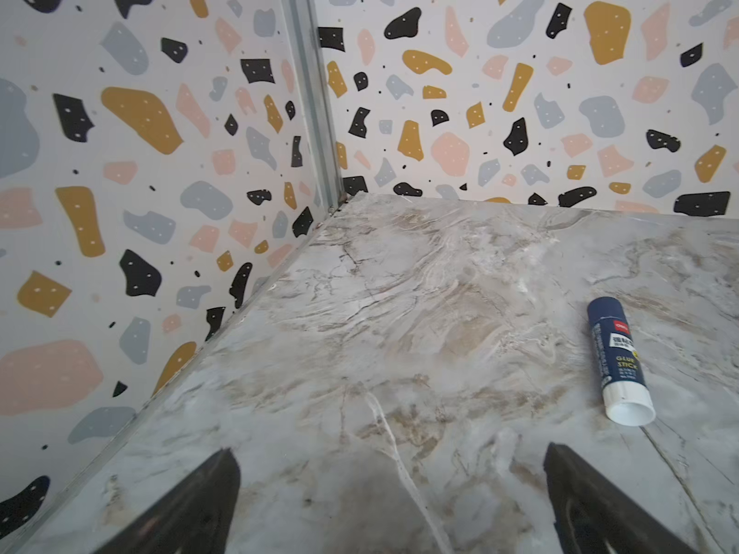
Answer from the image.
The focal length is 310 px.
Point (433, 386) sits 22.8 centimetres from the camera.
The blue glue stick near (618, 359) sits 19.8 centimetres from the camera.
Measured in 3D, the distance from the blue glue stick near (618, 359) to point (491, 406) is 9.2 centimetres.
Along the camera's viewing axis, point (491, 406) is 20.9 centimetres out.
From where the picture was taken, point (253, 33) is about 38.9 centimetres away.
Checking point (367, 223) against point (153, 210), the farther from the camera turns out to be point (367, 223).
